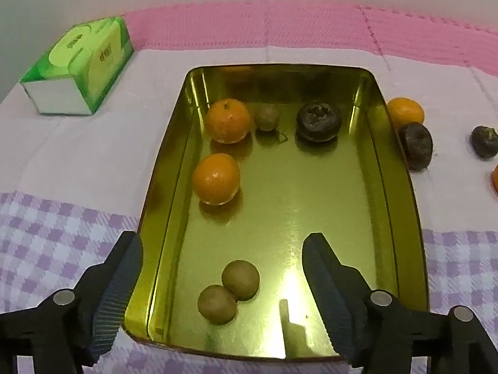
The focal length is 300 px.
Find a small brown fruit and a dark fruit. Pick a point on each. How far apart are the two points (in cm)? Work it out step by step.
Small brown fruit: pixel (267, 117), depth ≈ 28.3 cm
Dark fruit: pixel (317, 120), depth ≈ 26.9 cm
Difference in the image plane ≈ 4.6 cm
Depth difference = 28.3 - 26.9 = 1.4 cm
Total distance = √(difference in the image plane² + depth difference²) = √(4.6² + 1.4²) = 4.8 cm
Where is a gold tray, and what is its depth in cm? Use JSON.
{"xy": [400, 218], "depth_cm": 19.4}
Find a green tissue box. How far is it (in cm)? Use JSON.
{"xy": [78, 66], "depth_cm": 31.6}
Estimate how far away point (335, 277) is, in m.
0.083
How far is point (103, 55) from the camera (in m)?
0.356
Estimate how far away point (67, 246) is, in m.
0.240
